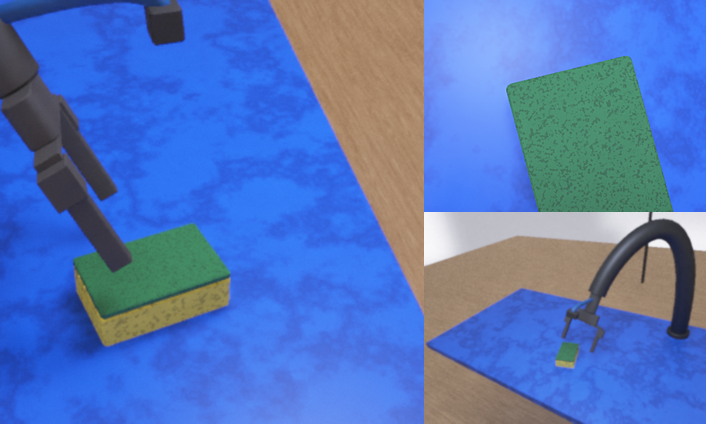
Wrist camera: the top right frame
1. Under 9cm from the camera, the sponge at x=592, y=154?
no
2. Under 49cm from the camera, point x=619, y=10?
yes
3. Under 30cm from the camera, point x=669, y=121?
yes
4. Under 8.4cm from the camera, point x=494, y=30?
no
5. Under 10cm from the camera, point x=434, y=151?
no
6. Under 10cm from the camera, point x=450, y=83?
no
